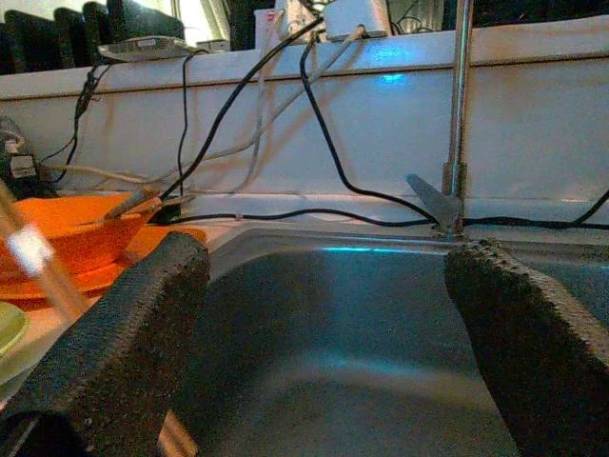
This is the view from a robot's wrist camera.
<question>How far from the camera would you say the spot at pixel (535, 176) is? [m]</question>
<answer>0.448 m, roughly.</answer>
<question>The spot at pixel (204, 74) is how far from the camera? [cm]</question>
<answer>51.8 cm from the camera.</answer>
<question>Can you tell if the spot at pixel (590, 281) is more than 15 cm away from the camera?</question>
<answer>yep</answer>
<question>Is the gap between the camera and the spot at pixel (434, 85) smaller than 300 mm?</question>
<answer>nope</answer>
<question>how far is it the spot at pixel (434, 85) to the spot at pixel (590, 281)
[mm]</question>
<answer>The distance is about 257 mm.</answer>
